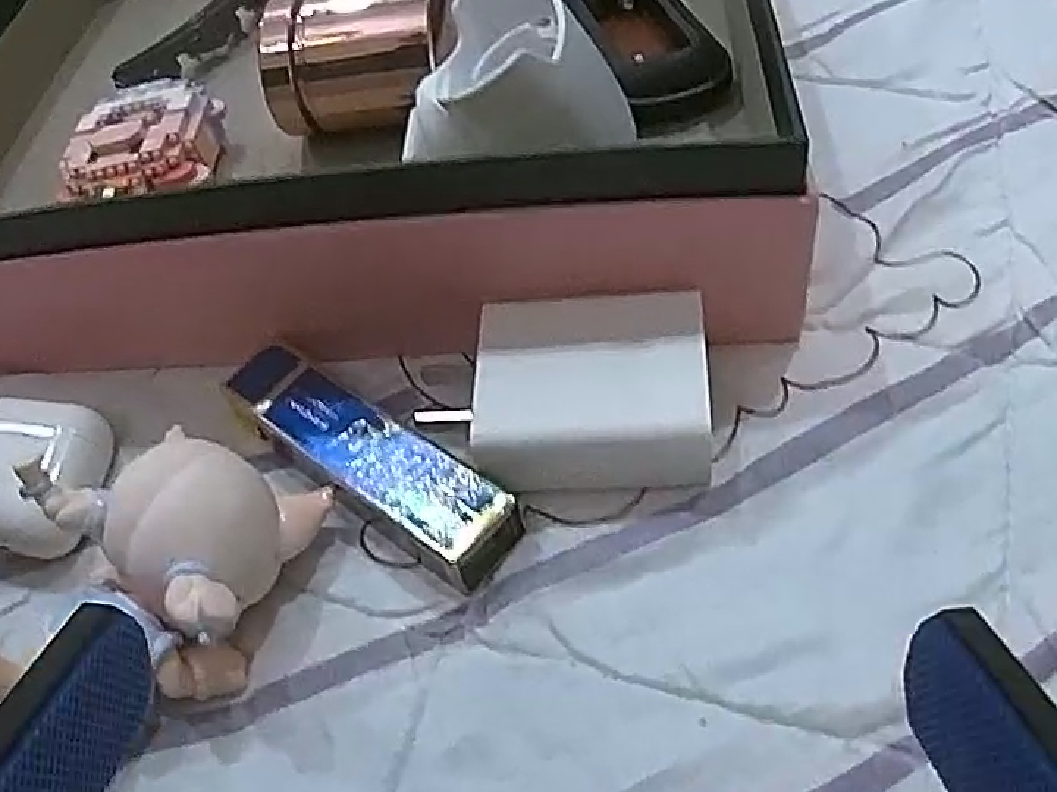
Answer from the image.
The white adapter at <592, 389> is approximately 4.9 cm in width.
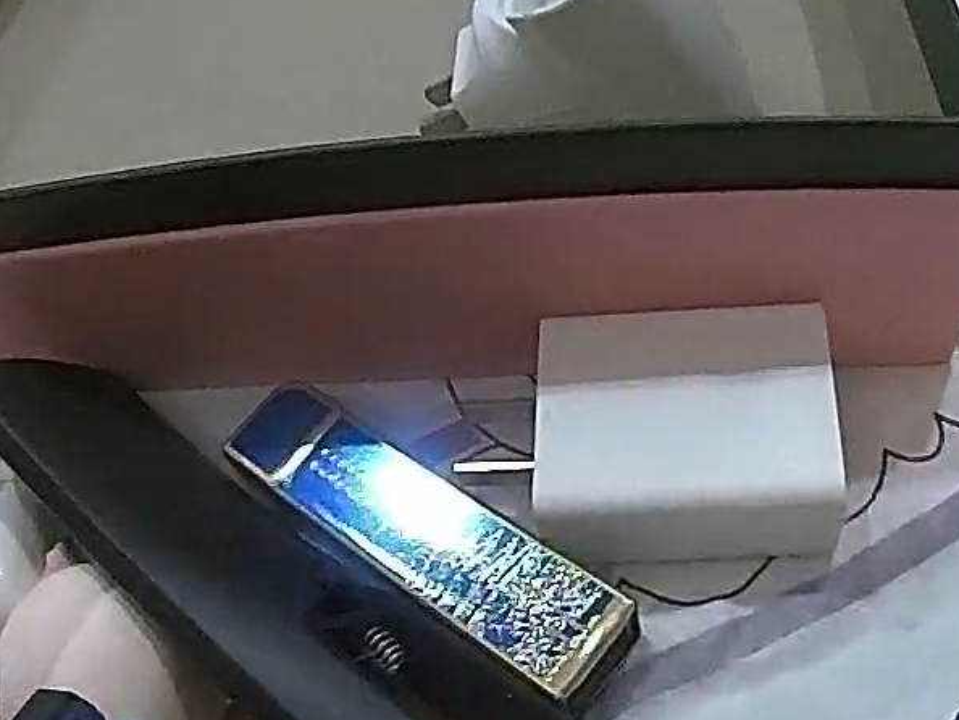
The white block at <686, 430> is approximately 4.9 cm in width.
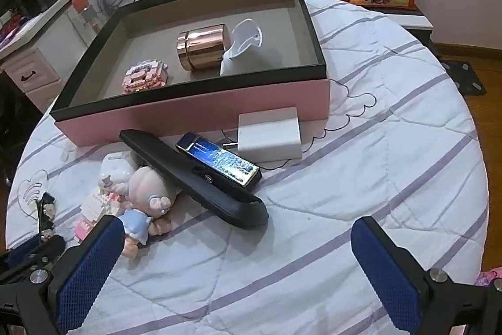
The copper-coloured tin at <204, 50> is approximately 5.4 cm in width.
